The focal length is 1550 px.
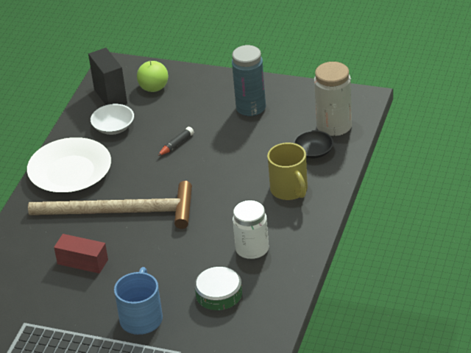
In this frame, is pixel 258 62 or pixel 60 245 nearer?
pixel 60 245

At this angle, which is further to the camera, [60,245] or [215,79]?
[215,79]

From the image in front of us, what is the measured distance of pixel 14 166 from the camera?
13.845 ft

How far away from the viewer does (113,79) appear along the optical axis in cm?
322.8

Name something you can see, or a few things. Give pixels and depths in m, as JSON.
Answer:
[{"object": "box", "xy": [107, 77], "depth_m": 3.217}, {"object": "block", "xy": [81, 253], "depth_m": 2.876}]

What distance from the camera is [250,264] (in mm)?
2884

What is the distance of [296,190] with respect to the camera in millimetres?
2996

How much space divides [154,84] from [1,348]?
2.470 feet

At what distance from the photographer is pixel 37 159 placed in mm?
3137

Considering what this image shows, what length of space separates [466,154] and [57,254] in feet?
5.11

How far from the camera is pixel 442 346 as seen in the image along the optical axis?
11.828 ft

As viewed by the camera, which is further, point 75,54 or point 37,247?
point 75,54

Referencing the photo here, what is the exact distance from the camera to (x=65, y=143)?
3168mm

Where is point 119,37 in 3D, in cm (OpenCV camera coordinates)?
(-34.7, -41.8, 464.7)

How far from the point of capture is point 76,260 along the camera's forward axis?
2.90 m

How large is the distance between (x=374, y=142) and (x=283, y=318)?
52.6cm

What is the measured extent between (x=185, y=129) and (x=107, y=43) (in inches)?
59.25

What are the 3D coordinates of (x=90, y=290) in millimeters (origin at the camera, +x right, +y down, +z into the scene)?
(-268, 210, 2863)
